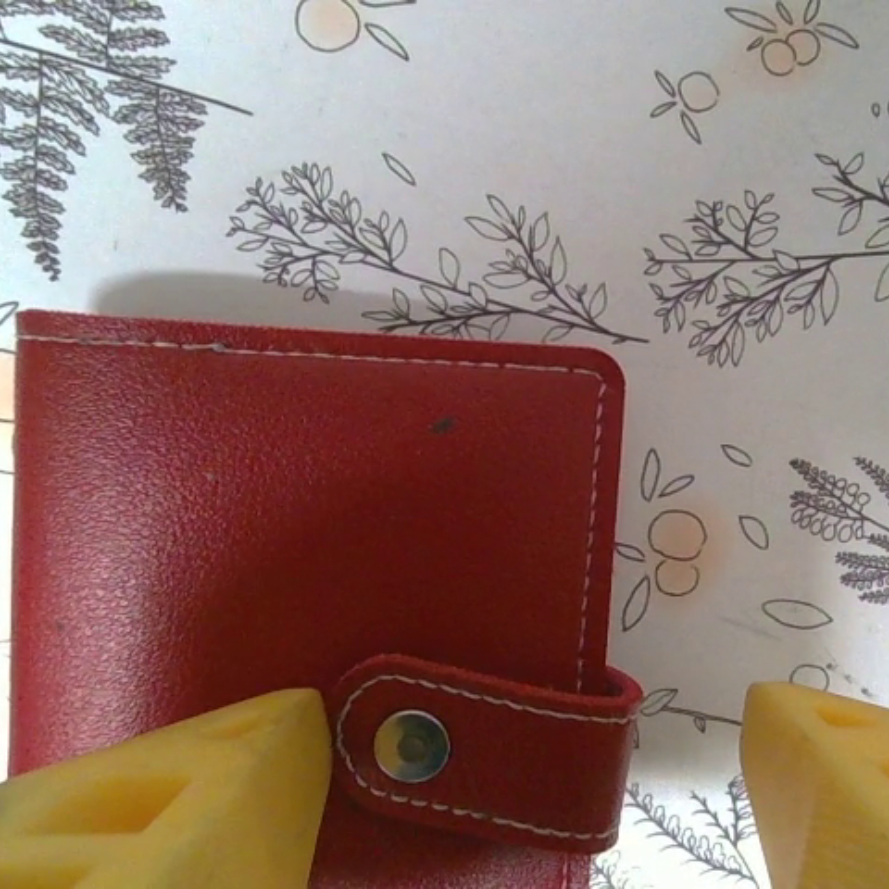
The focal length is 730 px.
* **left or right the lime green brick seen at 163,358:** No lime green brick visible.
